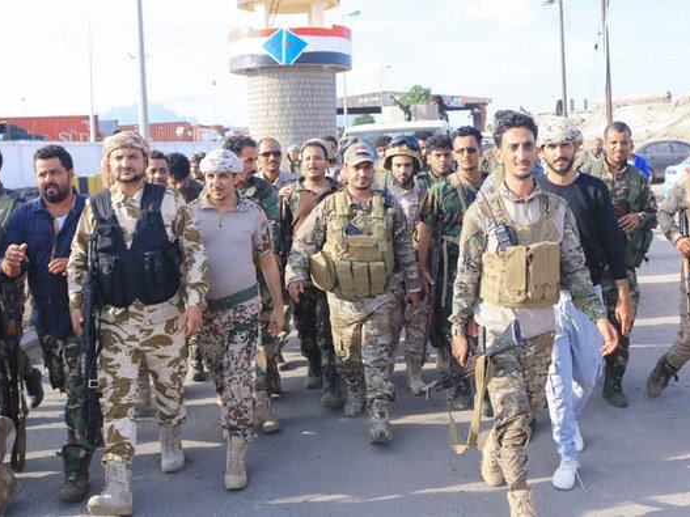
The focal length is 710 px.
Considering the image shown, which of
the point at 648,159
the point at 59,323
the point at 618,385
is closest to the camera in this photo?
the point at 59,323

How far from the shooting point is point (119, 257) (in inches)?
143

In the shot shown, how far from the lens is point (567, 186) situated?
4.06m

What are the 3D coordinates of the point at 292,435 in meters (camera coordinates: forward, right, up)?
(4.74, -0.34, -1.17)

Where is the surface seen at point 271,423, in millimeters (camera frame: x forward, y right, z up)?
(4762, -484, -1094)

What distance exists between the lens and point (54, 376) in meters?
4.33

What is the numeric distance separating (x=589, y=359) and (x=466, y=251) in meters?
1.10

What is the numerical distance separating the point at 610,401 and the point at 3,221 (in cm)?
435

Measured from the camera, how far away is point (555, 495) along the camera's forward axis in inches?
145

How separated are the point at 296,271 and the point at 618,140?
250cm

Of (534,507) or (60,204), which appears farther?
(60,204)

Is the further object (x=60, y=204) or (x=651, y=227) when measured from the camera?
(x=651, y=227)

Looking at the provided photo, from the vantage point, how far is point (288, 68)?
63.6 feet

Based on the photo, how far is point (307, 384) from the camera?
577 cm

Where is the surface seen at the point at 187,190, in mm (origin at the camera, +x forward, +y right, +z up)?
(6204, -1345, 585)

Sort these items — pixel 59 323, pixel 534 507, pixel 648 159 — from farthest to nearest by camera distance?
pixel 648 159 > pixel 59 323 > pixel 534 507

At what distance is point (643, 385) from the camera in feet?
17.5

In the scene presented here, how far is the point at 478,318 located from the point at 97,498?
2099 millimetres

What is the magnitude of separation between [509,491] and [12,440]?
10.9ft

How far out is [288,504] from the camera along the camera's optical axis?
3757 millimetres

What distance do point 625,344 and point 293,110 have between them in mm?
15399

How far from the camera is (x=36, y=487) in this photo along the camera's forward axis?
4.10 meters

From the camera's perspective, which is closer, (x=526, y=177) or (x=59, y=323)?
(x=526, y=177)
